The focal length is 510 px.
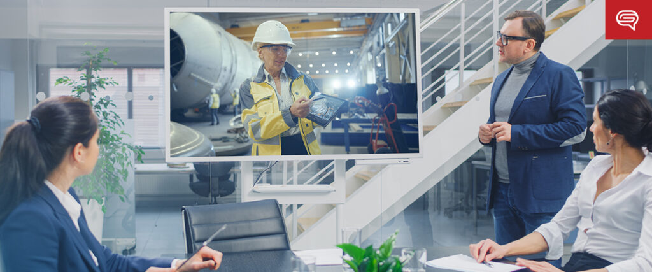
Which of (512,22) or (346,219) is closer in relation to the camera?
(512,22)

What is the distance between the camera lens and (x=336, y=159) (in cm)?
297

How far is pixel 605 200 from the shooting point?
5.44 ft

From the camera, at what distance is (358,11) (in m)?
2.90

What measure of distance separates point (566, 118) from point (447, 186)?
4.69 feet

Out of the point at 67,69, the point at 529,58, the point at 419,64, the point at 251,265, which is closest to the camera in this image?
the point at 251,265

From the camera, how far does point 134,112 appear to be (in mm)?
3525

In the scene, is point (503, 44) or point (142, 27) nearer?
point (503, 44)

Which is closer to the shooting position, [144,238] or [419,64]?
[419,64]

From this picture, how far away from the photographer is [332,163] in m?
3.42

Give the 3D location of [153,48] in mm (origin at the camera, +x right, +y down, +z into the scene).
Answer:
(-1207, -609, 3570)

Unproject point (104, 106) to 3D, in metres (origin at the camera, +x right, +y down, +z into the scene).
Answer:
(-1.52, -0.20, 3.49)

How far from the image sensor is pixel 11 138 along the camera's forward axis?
123 cm

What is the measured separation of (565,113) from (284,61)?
4.70 ft

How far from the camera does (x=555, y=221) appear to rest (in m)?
1.83

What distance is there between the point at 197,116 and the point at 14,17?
1.63 meters

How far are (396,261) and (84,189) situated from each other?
2963 mm

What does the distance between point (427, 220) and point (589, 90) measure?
156 centimetres

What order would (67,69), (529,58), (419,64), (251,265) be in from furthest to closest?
(67,69) → (419,64) → (529,58) → (251,265)

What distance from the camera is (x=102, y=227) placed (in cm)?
350

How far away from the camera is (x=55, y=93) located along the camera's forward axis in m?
3.51

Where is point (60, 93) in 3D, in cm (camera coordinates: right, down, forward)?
(-182, -29, 349)

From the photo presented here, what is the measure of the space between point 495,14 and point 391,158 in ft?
4.70
